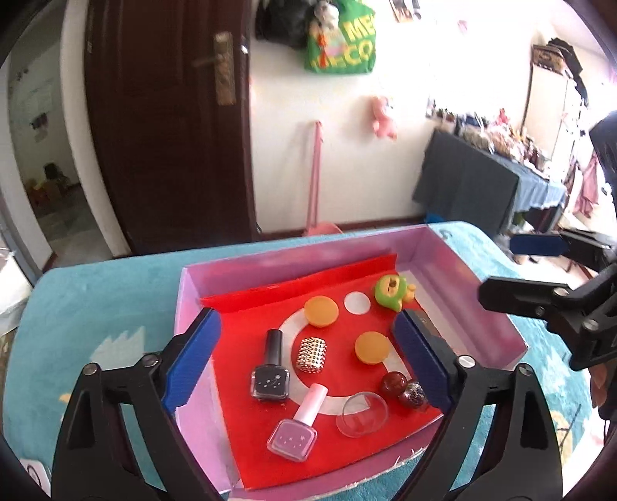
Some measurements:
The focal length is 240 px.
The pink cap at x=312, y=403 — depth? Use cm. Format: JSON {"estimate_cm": 17.4}
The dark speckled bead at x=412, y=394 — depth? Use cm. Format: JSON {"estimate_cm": 17.0}
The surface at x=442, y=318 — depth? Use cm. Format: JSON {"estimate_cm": 26.1}
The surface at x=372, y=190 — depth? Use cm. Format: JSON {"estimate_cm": 141.4}
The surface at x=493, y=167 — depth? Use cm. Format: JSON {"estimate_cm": 85.9}
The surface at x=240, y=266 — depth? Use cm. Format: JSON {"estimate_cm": 24.4}
